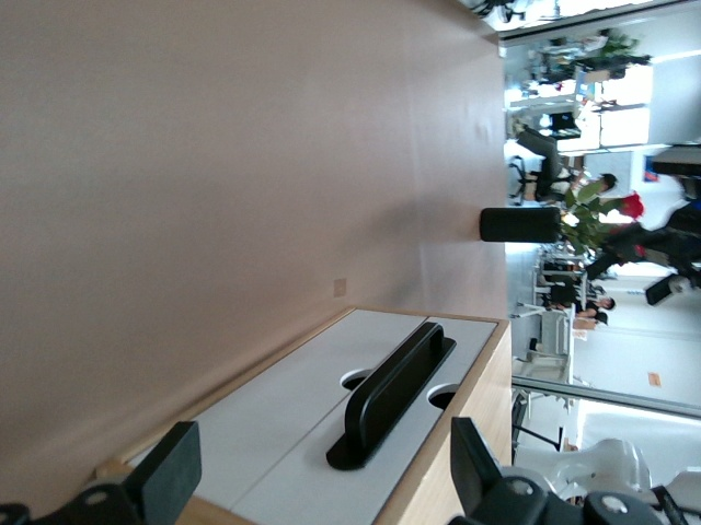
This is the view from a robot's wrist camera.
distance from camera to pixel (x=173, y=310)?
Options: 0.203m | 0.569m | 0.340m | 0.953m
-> 0.340m
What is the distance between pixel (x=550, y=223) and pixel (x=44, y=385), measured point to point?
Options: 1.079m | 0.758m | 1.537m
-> 1.079m
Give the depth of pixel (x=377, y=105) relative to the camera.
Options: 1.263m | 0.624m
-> 0.624m
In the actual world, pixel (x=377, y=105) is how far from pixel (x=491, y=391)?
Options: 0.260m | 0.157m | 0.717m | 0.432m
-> 0.432m
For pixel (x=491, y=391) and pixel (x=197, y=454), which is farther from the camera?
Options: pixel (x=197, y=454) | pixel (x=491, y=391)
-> pixel (x=491, y=391)
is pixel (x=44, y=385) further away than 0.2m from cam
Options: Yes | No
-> Yes
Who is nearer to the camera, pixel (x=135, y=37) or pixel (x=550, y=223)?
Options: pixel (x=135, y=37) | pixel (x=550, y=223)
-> pixel (x=135, y=37)
